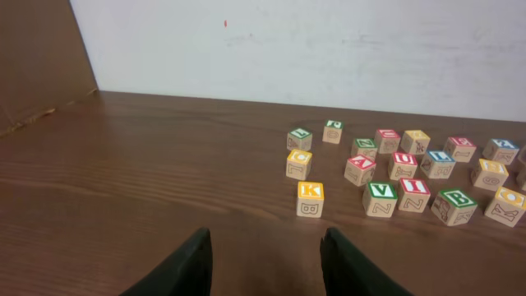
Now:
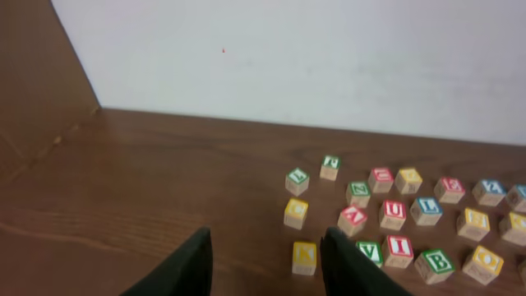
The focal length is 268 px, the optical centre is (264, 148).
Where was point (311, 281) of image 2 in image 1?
[317, 223]
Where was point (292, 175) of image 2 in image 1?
[293, 132]
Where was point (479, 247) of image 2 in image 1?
[500, 188]
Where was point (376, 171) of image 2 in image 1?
[381, 131]
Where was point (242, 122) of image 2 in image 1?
[241, 102]
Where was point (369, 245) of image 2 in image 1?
[381, 184]
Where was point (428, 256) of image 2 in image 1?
[446, 193]
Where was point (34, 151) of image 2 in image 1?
[24, 116]
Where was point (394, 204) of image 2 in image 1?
[404, 155]
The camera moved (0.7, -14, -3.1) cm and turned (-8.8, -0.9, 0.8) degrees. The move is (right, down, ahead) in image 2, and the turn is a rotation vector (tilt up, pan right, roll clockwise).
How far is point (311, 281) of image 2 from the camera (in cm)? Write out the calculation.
In image 1: (317, 223)
Lens distortion: small
Corrected for the turn = (317, 223) rotated by (8.8, 0.9, -0.8) degrees = (320, 180)
Shift in y = 180 - 281 = -101 px
Pixels from centre = 180 - 148 = 32 px
Depth = (focal length * move down - pixels from centre * move ahead) / shift = (268 * (-14) - 32 * (-3.1)) / (-101) = (-3752 - (-99.2)) / (-101) = -3652.8 / (-101) = 36.2 cm
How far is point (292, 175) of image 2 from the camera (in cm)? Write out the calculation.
In image 1: (293, 132)
Lens distortion: small
Corrected for the turn = (293, 132) rotated by (8.8, 0.9, -0.8) degrees = (297, 89)
Shift in y = 89 - 175 = -86 px
Pixels from centre = 89 - 148 = -59 px
Depth = (focal length * move down - pixels from centre * move ahead) / shift = (268 * (-14) - (-59) * (-3.1)) / (-86) = (-3752 - 182.9) / (-86) = -3934.9 / (-86) = 45.8 cm
